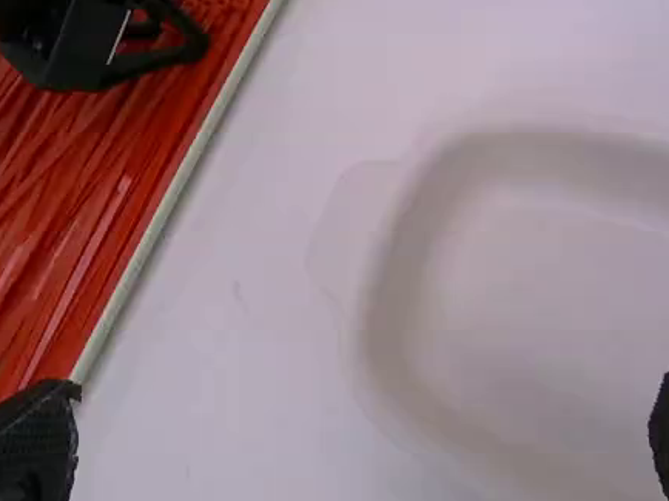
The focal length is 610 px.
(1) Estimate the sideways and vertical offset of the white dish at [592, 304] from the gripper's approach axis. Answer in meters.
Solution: right: 0.094; down: 0.080
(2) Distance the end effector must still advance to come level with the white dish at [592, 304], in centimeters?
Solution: 13.5
